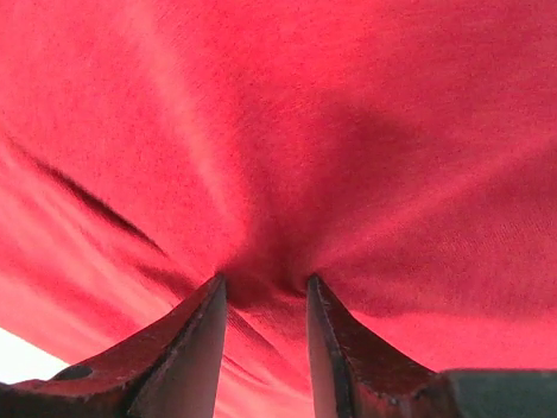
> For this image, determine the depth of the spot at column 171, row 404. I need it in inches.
Maybe 3in.
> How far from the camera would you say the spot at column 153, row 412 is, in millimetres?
That's 70mm.
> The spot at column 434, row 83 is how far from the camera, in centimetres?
I'd say 10cm.
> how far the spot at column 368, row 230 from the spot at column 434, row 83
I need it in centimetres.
Looks like 4cm.
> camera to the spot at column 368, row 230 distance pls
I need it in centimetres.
The depth is 13cm.
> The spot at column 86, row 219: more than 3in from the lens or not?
yes
